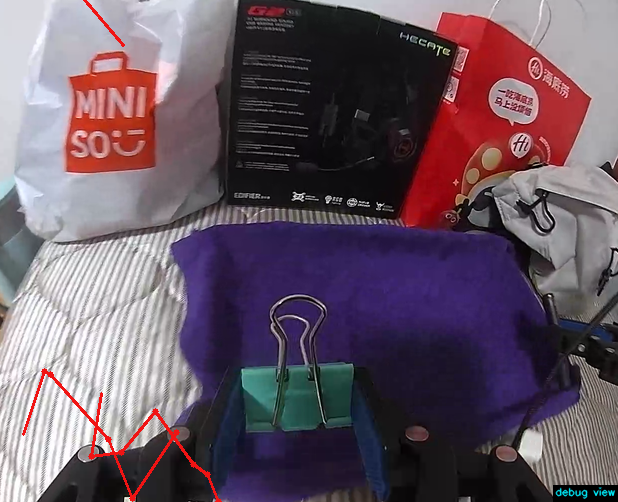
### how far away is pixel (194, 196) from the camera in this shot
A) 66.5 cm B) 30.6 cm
B

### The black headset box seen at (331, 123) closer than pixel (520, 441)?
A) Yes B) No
B

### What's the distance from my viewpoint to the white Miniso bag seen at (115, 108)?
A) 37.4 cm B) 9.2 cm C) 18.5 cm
C

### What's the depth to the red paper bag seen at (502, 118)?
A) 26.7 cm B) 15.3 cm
A

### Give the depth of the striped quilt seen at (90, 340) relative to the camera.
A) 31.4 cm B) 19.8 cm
B

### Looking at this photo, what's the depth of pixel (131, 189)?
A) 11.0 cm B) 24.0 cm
B

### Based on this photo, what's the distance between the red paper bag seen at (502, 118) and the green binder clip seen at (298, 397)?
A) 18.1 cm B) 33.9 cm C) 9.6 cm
B

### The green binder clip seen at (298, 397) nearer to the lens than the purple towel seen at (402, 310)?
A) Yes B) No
A

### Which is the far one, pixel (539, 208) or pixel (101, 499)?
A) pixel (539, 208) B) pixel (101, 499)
A

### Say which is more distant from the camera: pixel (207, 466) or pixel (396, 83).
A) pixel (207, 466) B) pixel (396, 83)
B

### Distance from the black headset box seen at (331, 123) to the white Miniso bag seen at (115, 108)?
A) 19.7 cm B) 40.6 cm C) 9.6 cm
A

